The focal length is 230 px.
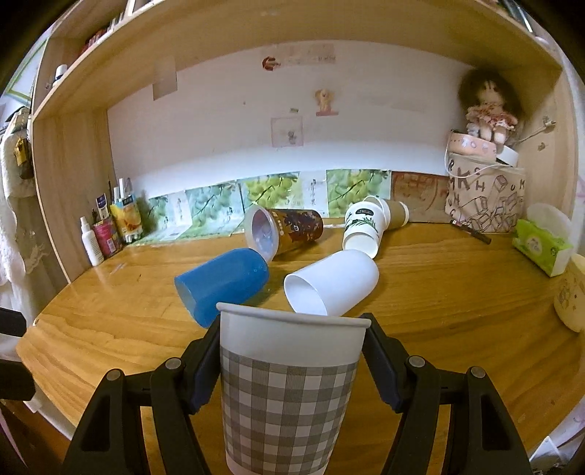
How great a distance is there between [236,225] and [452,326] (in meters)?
0.474

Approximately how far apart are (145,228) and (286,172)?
18.57 inches

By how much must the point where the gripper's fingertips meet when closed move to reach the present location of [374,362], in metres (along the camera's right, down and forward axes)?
(0.033, 0.008, -0.043)

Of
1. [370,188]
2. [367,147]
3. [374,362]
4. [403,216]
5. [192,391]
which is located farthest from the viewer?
[370,188]

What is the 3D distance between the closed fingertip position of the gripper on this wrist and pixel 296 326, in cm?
5.9

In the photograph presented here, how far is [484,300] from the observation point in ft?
0.699

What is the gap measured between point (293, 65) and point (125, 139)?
513 millimetres

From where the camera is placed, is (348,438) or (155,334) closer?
(348,438)

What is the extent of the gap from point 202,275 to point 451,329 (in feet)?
0.902

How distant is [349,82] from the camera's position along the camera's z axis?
381 millimetres

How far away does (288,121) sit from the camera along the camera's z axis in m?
0.441

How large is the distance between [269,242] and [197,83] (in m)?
0.450

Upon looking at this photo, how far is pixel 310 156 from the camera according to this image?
478 millimetres

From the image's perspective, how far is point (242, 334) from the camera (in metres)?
0.077

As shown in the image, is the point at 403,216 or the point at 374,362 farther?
the point at 403,216

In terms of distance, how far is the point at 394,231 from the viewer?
41.3cm

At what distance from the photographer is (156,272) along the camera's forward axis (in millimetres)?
357

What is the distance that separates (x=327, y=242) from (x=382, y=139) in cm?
28.7

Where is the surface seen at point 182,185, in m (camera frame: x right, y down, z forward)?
(-0.303, -0.194, 0.527)

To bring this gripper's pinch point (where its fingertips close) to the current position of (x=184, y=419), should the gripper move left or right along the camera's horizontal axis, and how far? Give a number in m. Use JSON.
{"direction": "left", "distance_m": 0.035}

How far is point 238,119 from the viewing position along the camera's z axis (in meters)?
0.442

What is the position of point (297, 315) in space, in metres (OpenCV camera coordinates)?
(0.000, 0.019, 0.073)

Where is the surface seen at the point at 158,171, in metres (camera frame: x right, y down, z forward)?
(-0.382, -0.240, 0.509)

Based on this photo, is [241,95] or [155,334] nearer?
[155,334]

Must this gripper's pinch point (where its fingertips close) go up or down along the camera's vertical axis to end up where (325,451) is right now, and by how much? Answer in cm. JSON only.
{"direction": "down", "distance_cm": 5.0}

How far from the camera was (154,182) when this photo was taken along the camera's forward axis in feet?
1.723

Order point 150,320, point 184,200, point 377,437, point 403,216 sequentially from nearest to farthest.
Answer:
point 377,437, point 150,320, point 403,216, point 184,200
